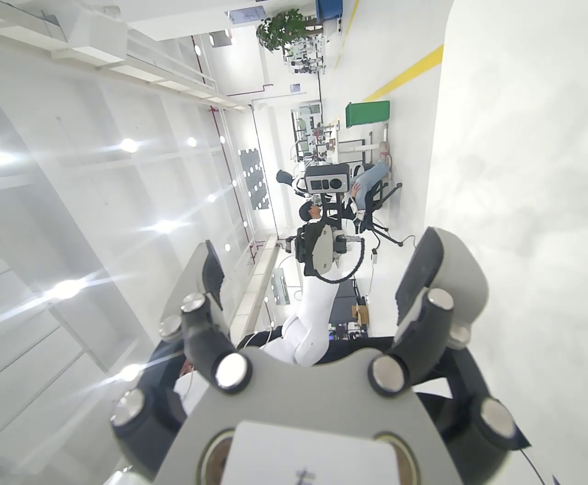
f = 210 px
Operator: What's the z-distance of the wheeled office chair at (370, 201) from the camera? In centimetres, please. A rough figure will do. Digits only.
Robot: 244
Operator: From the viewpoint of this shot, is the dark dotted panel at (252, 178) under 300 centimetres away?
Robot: No.
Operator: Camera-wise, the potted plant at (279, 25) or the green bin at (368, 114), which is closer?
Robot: green bin
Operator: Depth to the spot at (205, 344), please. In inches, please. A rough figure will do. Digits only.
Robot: 3
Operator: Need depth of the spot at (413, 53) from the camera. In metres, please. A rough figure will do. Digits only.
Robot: 1.73
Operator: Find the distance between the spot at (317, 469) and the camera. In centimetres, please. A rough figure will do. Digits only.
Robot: 4
